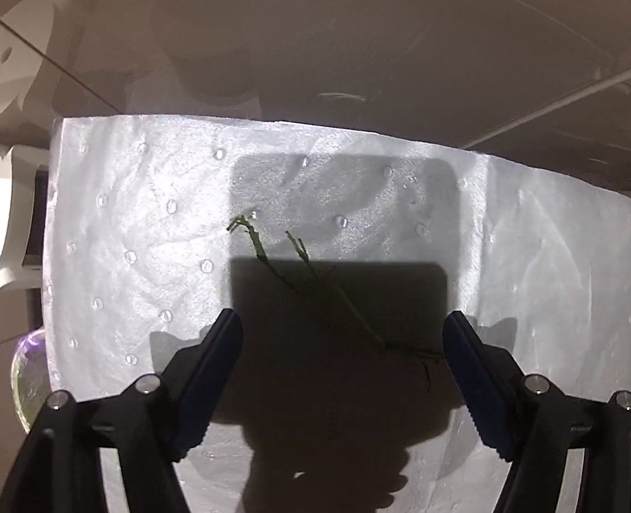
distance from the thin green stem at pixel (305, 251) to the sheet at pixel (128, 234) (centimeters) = 7.5
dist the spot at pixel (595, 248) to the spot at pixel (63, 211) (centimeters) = 27.5
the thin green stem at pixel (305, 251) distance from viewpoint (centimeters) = 13.1
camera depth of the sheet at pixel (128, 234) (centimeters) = 12.6
